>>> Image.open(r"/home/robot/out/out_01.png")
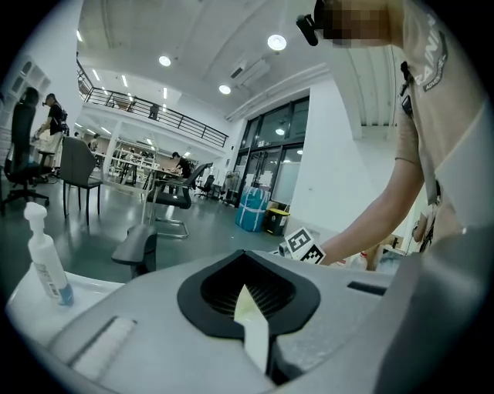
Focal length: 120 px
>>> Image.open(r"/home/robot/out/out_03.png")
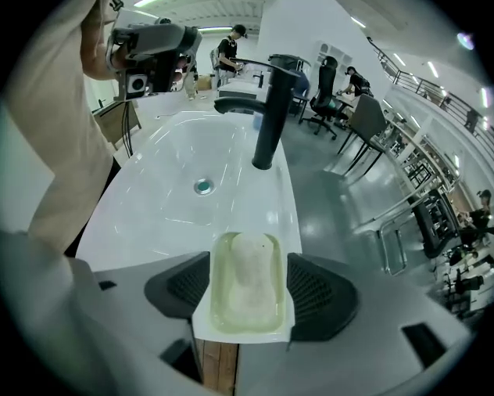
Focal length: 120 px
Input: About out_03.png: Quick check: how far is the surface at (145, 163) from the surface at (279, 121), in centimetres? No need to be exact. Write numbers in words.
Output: thirty-two centimetres
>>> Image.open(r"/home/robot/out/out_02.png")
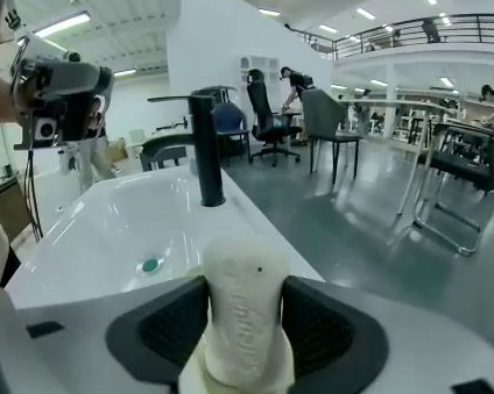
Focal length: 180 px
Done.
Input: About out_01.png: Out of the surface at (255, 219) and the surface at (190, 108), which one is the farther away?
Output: the surface at (190, 108)
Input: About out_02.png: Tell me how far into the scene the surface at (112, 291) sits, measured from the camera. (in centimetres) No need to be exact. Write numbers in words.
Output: sixteen centimetres
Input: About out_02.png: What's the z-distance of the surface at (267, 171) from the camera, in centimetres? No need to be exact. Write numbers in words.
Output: two hundred five centimetres
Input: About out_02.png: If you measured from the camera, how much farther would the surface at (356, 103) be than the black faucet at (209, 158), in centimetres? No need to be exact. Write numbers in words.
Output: one hundred one centimetres
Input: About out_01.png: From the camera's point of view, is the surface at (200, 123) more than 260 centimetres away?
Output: yes
